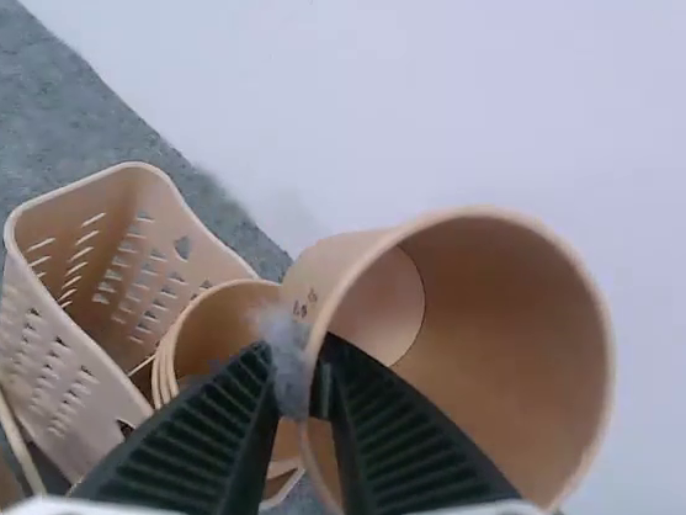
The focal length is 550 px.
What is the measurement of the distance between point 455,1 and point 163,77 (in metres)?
0.234

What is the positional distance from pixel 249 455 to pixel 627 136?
30.1 centimetres

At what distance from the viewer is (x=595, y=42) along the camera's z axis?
297mm

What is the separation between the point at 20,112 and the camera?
40.5cm

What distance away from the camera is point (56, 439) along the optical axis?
29.7 cm

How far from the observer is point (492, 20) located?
31.2 centimetres

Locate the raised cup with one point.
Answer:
(487, 344)

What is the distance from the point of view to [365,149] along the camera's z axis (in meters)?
0.392

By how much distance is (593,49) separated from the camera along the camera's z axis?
0.984 feet

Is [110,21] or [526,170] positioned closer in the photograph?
[526,170]

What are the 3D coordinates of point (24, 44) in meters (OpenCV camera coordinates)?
(-0.249, -0.166, 0.434)

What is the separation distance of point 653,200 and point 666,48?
8.8cm

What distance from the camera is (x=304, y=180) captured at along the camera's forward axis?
1.405 ft

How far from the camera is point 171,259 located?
0.280 metres

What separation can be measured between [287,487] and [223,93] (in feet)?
0.983

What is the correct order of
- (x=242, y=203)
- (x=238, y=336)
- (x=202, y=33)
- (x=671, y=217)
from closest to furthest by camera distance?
(x=238, y=336), (x=671, y=217), (x=202, y=33), (x=242, y=203)

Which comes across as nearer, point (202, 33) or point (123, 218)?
point (123, 218)

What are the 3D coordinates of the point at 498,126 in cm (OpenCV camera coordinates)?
(9.6, -8.2, 34.3)

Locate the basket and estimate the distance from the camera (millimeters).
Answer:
(79, 271), 296 millimeters
